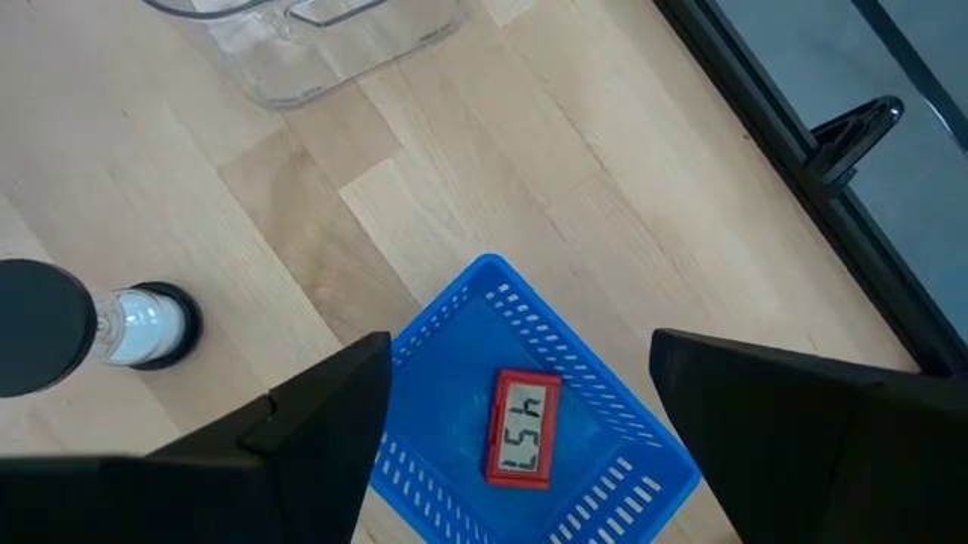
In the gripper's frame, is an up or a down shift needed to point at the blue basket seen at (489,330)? Shift down.
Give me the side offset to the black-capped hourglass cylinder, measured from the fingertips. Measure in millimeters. 152 millimeters to the left, approximately.
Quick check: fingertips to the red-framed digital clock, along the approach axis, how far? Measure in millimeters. About 135 millimeters along the axis.
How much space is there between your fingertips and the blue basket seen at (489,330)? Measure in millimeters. Estimated at 177 millimeters.
